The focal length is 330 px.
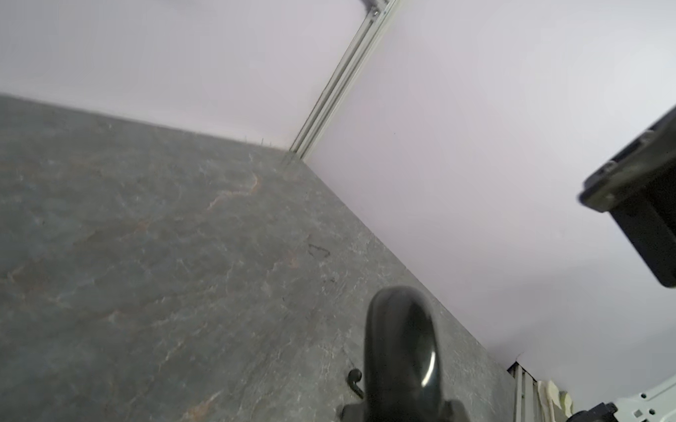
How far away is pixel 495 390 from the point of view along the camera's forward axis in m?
0.53

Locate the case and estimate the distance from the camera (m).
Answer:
(402,378), 0.072 m

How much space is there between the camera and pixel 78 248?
0.34 metres

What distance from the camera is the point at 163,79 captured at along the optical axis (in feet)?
1.94

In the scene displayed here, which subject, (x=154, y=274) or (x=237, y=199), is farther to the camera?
(x=237, y=199)

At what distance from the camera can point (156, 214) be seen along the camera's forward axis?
0.43 metres

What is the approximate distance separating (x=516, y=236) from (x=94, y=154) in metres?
0.70

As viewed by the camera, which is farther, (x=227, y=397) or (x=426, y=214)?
(x=426, y=214)

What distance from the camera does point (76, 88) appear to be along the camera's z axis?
0.52m

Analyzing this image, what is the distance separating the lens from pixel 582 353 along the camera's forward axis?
0.61m

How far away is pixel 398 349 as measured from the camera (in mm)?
76

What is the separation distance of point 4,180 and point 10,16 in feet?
0.65

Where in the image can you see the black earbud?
[354,378]

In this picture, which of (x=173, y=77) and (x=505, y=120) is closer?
(x=173, y=77)

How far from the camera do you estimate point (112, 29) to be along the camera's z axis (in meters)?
0.51

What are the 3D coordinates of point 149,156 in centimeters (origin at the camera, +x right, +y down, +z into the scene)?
(-24.6, -6.7, 51.3)

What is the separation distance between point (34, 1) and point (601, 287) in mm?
941

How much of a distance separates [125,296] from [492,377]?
564mm

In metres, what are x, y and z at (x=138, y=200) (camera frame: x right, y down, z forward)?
(-0.220, -0.009, 0.432)
